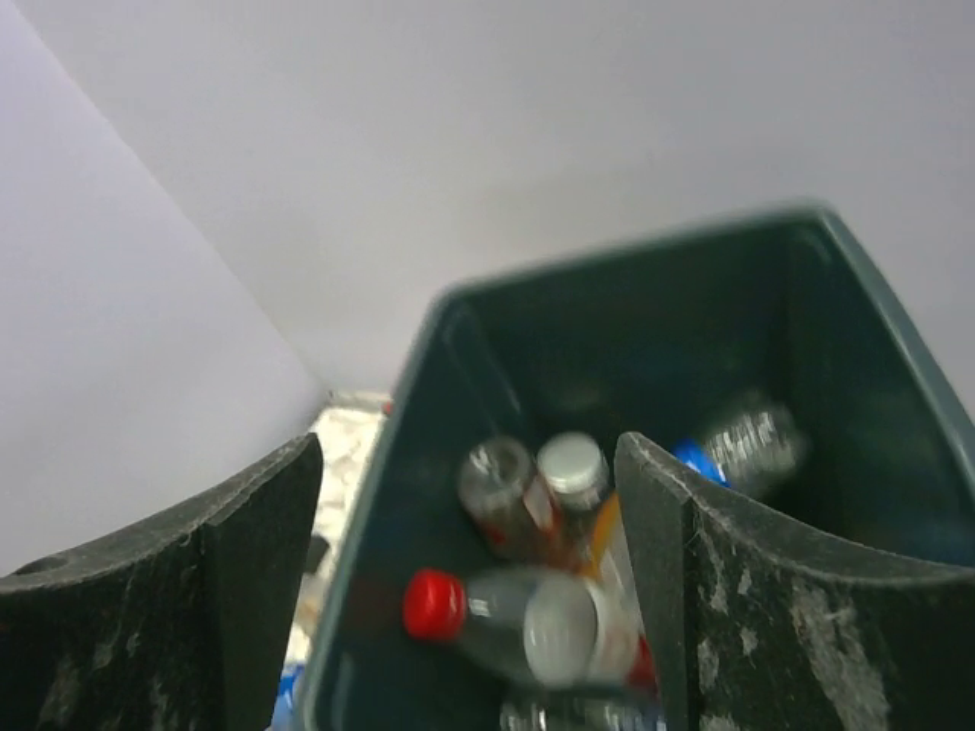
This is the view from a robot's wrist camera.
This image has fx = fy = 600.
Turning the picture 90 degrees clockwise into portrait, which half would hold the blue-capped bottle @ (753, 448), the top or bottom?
Bottom
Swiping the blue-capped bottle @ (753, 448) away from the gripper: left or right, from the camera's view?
Right
